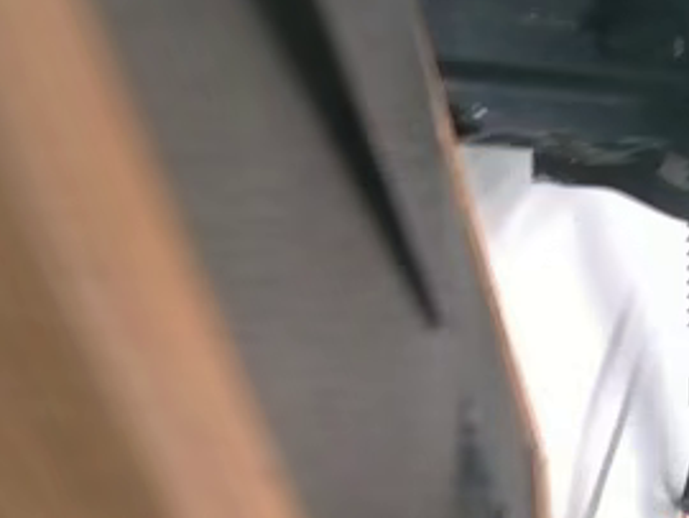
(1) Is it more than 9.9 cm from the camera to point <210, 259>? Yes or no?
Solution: no
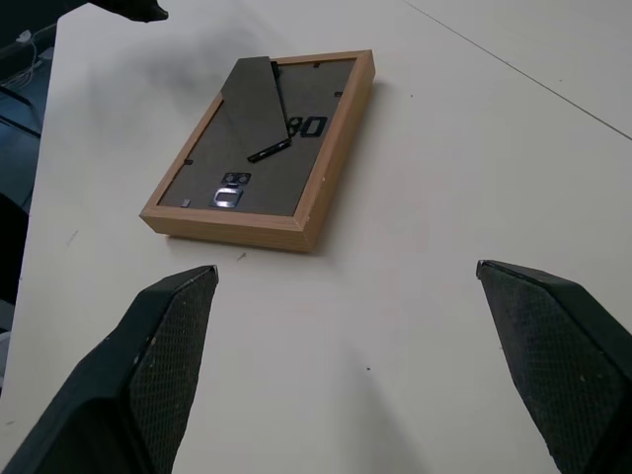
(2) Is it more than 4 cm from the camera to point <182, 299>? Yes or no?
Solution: yes
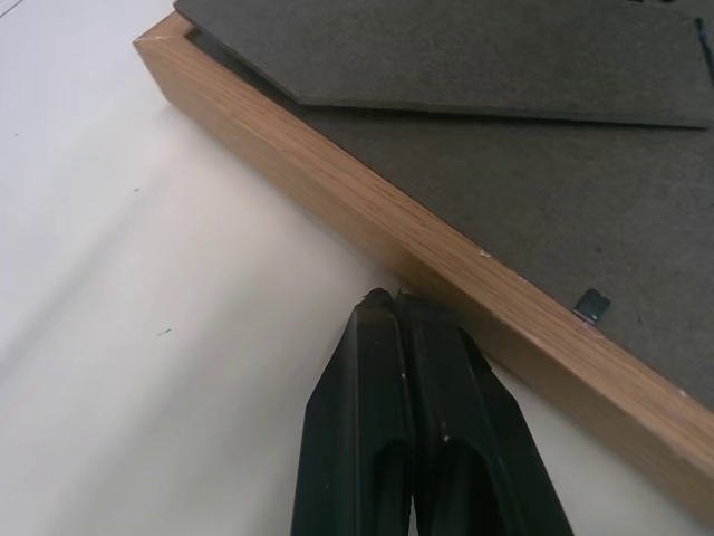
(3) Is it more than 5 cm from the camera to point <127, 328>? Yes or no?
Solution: yes
